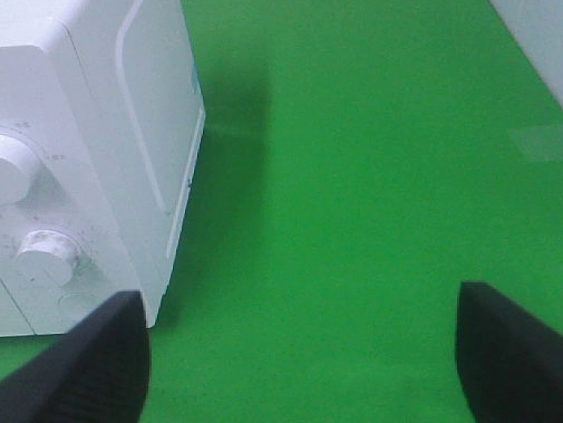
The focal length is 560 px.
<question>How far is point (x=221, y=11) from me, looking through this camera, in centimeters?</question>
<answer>about 82.0 cm</answer>
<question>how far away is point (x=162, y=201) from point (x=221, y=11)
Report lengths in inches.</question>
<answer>about 18.4 in</answer>
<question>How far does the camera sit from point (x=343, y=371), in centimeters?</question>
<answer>about 40.0 cm</answer>
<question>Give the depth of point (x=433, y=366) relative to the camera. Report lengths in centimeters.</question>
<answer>about 39.6 cm</answer>
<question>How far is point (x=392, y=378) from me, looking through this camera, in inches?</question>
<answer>about 15.5 in</answer>
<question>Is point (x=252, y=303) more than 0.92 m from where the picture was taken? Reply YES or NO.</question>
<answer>NO</answer>
